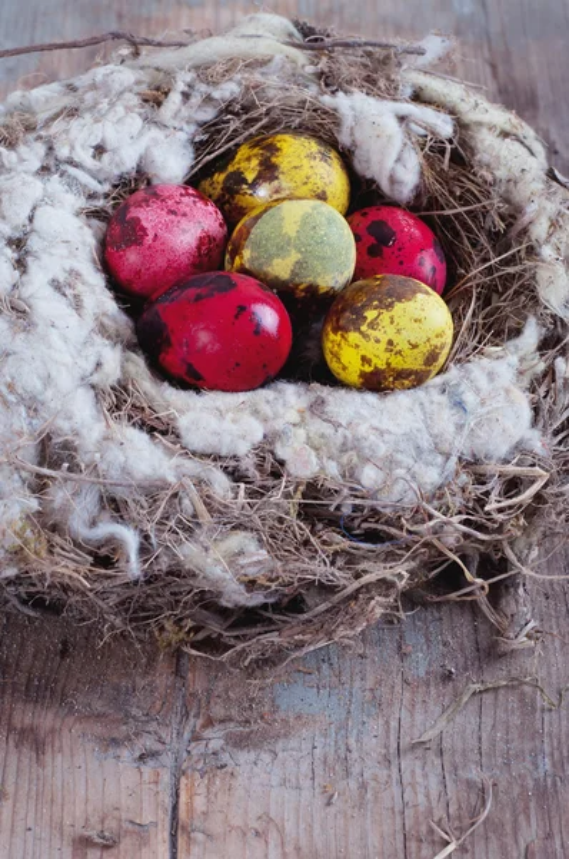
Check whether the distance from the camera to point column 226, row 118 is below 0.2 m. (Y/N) N
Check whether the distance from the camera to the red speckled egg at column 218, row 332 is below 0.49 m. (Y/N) Y
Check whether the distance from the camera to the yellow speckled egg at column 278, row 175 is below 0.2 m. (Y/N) N
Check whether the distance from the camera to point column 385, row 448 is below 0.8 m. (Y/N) Y
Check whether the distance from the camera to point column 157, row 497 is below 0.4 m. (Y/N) Y
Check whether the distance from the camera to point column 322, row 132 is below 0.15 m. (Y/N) N
